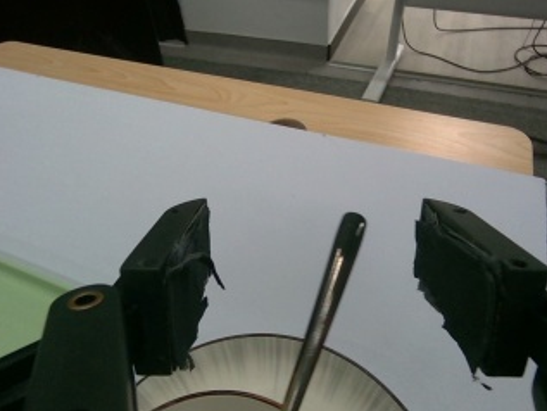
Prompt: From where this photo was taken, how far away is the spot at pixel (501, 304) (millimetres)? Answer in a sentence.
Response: The spot at pixel (501, 304) appears at a camera distance of 68 millimetres.

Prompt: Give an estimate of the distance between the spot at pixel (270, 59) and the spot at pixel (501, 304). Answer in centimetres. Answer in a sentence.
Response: Taking depth into account, the spot at pixel (270, 59) and the spot at pixel (501, 304) are 183.9 centimetres apart.

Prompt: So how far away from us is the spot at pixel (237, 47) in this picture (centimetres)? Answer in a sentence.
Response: The spot at pixel (237, 47) is at a depth of 183.2 centimetres.

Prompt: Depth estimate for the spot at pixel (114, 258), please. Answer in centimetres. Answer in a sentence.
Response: From where the picture was taken, the spot at pixel (114, 258) is about 29.6 centimetres away.

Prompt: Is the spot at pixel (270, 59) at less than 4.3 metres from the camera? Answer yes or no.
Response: Yes

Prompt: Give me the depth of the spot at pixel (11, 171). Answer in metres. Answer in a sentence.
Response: The z-distance from the camera to the spot at pixel (11, 171) is 0.375 metres.

